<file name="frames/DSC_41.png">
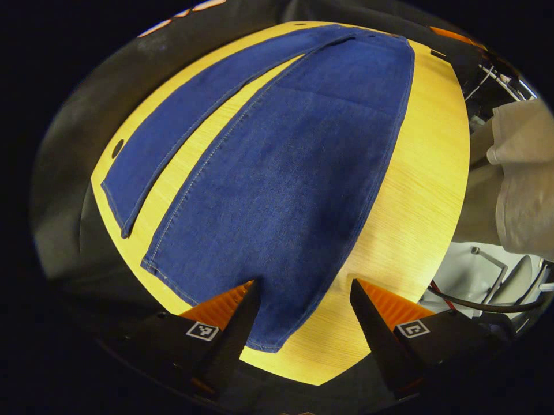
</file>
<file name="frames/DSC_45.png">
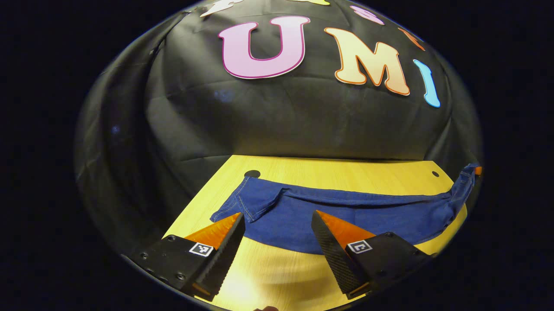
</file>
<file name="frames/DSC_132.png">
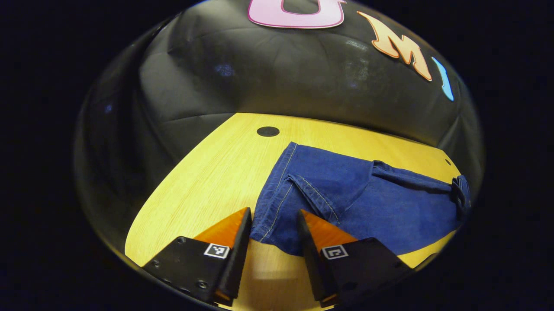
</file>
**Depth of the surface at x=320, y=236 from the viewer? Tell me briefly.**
Looks like 1.9 in.

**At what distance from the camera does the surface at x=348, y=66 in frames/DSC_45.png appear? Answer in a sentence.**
The depth is 4.4 in.

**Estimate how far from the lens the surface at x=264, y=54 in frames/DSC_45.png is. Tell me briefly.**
About 4.6 in.

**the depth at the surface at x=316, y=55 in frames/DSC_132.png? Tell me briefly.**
3.8 in.

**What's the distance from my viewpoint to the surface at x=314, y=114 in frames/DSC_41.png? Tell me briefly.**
Maybe 6.8 in.

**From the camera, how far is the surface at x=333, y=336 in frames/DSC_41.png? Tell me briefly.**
Maybe 5.1 in.

